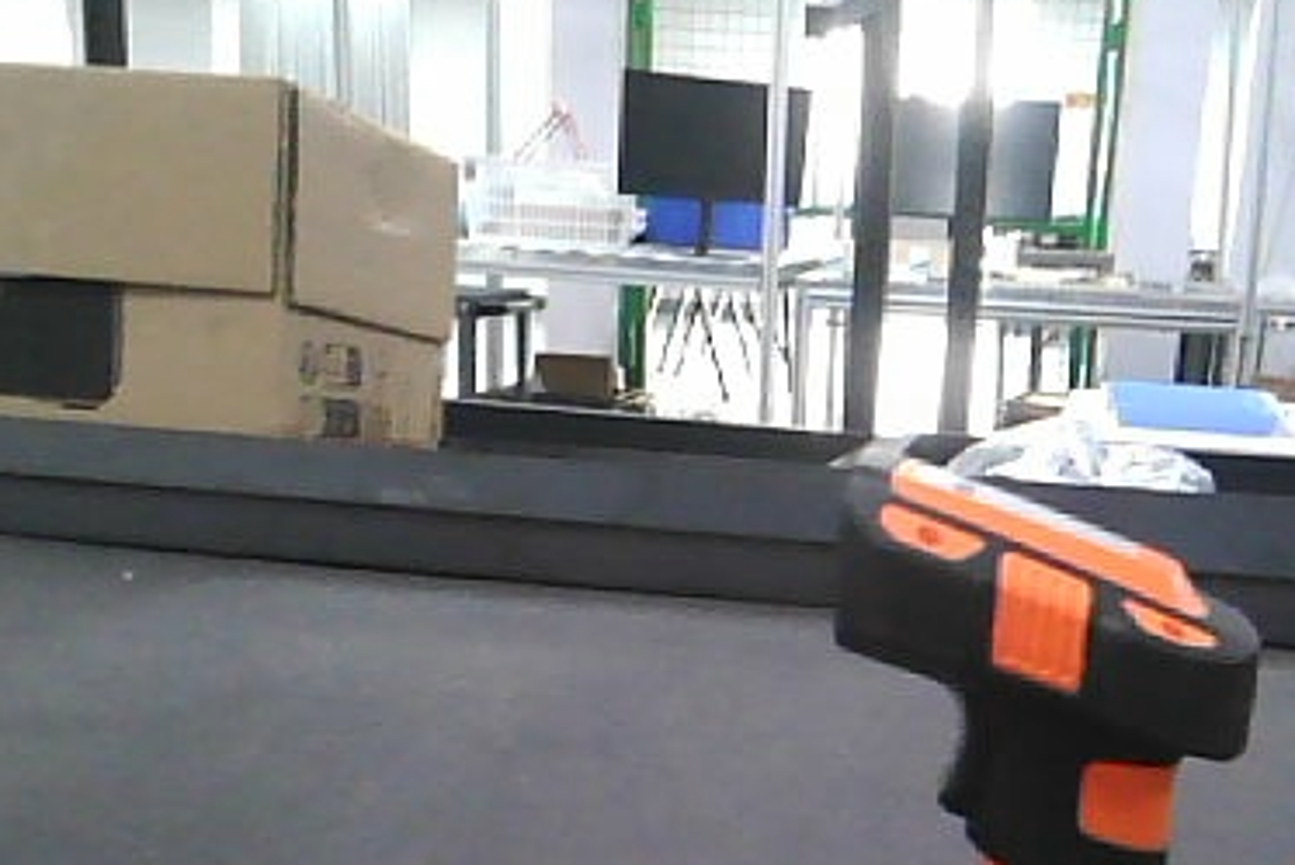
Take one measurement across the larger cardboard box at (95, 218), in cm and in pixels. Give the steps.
Actual span ≈ 21.2 cm
Endpoints: (84, 413), (105, 70)
Apparent span = sqrt((105 - 84)^2 + (413 - 70)^2) = 344 px
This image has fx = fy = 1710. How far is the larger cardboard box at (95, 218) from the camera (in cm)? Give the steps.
Depth = focal length * actual span / apparent span = 1710 * 21.2 / 344 = 105.4 cm
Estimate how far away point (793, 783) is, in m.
0.715
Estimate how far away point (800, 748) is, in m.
0.760
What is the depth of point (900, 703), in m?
0.836
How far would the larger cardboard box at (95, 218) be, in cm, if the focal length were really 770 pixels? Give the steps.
Depth = focal length * actual span / apparent span = 770 * 21.2 / 344 = 47.5 cm
